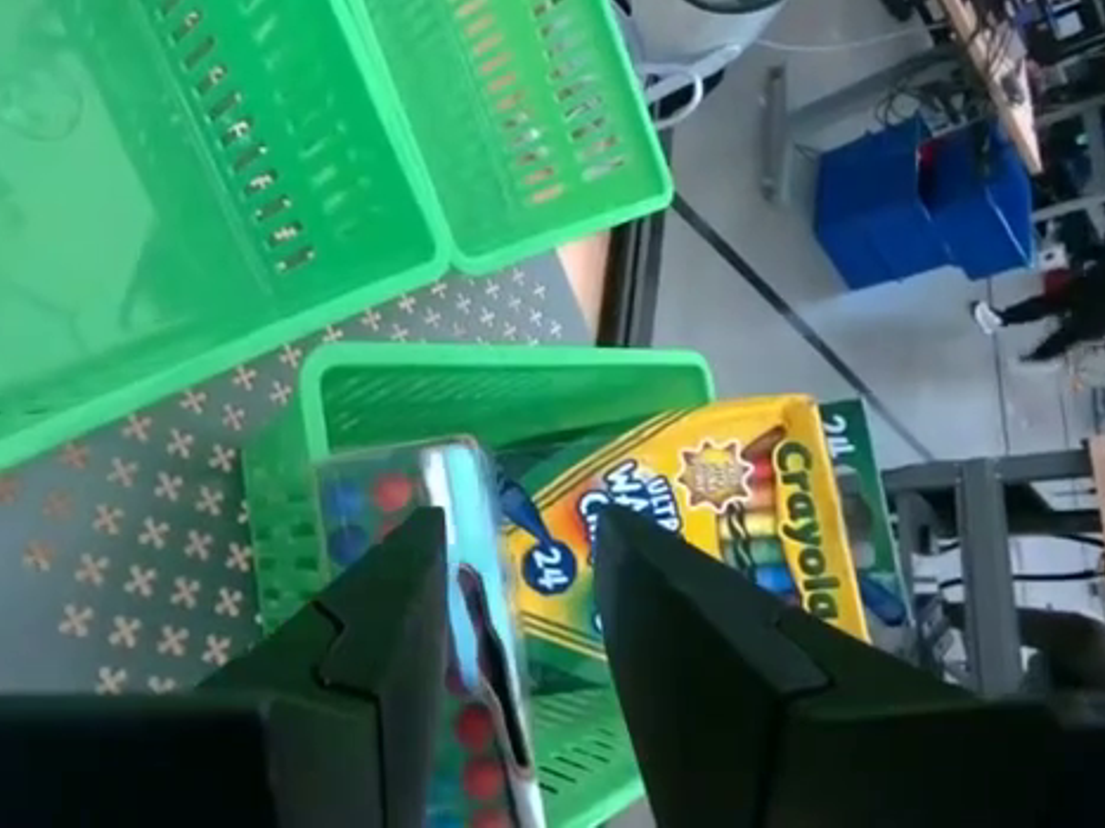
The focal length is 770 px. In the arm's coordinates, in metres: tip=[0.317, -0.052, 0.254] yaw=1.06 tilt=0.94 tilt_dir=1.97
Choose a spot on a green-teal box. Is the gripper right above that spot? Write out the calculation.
Green-teal box: at (391, 490)
Where the gripper would land: (200, 590)
Error right in the image ≈ 0.001 m
Error up in the image ≈ 0.012 m
Image right, in the arm's axes = (cos(yaw), sin(yaw)) = (cos(1.06), sin(1.06)) = (0.489, 0.872)
Image up, in the arm's axes = (-sin(yaw), cos(yaw)) = (-0.872, 0.489)
Move = error right × image right + error up × image up = 0.001 × (0.489, 0.872) + 0.012 × (-0.872, 0.489) = (-0.010, 0.007) m
Goal = tip + move = (0.317, -0.052) + (-0.010, 0.007) = (0.307, -0.045) m
Length of the move = √((-0.010)² + 0.007²) = 0.012 m
Lined up (within 0.02 m)? 0.012 < 0.02, so yes
